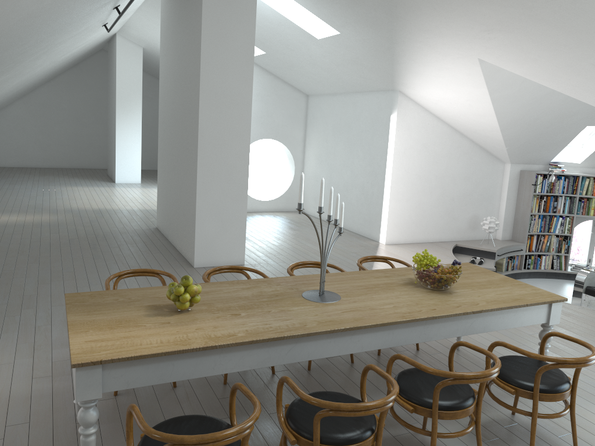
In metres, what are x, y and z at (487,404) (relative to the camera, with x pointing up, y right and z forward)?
(-1.44, 1.39, 3.77)

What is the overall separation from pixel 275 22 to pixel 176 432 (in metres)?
6.86

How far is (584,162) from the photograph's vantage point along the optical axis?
32.1 ft

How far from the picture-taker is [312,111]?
11301 millimetres

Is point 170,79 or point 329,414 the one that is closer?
point 329,414

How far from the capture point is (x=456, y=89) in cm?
739

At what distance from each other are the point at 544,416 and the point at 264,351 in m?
1.73

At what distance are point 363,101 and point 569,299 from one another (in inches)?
195

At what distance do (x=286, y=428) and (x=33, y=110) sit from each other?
17522 millimetres

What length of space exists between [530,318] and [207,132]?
4394 mm

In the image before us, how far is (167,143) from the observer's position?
8.25 meters

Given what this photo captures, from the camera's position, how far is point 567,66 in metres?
5.46

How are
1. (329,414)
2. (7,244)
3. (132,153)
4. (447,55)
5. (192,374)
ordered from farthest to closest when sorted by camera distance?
(132,153)
(7,244)
(447,55)
(192,374)
(329,414)

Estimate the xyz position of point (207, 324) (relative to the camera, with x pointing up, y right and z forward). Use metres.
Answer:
(-0.65, -0.50, 2.89)

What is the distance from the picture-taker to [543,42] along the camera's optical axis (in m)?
5.21

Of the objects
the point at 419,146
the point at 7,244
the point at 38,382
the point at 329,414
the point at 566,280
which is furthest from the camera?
the point at 566,280

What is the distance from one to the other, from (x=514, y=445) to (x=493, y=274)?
4.70 feet

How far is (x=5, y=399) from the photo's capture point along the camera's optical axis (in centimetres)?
345

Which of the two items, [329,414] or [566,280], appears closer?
[329,414]

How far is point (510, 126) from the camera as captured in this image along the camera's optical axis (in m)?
8.16

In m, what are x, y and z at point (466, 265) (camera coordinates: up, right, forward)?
(-0.51, 1.50, 4.58)

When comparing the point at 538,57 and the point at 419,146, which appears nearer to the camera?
the point at 538,57

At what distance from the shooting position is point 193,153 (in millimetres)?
6770
